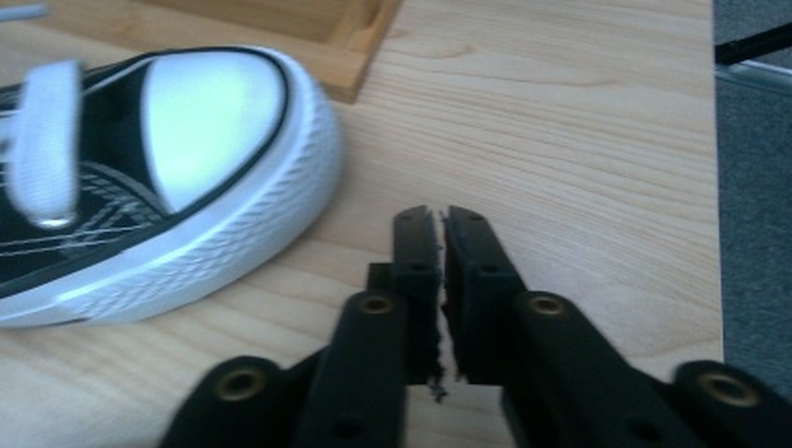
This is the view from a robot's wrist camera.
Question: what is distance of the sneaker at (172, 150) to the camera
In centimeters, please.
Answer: Somewhere near 10.7 cm.

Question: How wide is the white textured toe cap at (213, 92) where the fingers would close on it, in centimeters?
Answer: About 3.5 cm.

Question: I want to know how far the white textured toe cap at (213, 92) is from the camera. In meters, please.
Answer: Depth: 0.113 m.

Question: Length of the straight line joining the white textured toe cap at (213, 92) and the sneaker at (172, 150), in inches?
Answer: They're about 0.8 in apart.

